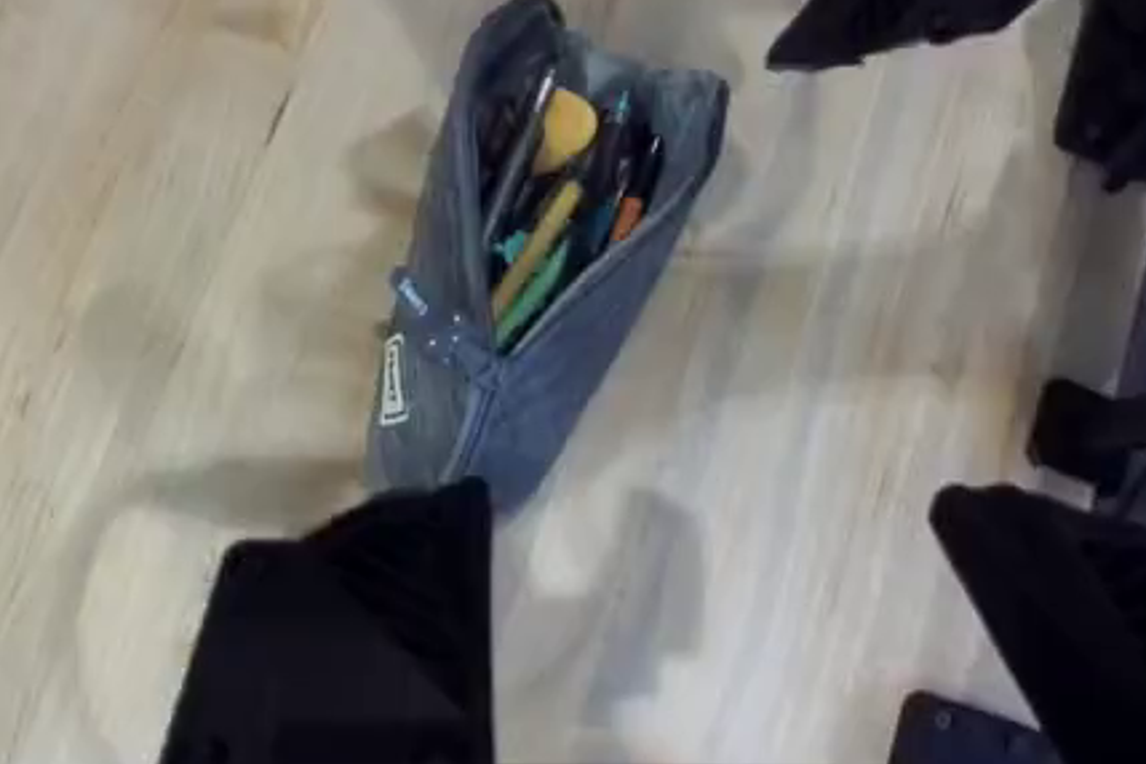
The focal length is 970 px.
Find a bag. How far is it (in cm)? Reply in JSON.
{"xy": [476, 407], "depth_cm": 37.1}
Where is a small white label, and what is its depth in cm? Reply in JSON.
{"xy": [391, 407], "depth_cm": 41.7}
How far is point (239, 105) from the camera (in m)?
0.464
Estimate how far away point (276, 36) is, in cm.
47.0
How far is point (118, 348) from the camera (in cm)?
44.2
